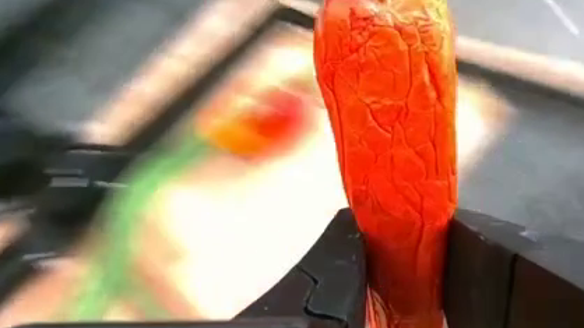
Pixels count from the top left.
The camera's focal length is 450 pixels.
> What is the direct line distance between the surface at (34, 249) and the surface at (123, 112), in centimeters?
Around 21.0 centimeters.
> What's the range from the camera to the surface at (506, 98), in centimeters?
Around 38.4 centimeters.
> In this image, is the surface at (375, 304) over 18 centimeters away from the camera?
No.
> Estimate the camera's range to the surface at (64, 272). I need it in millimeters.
Around 540 millimeters.
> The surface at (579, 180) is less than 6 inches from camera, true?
No.
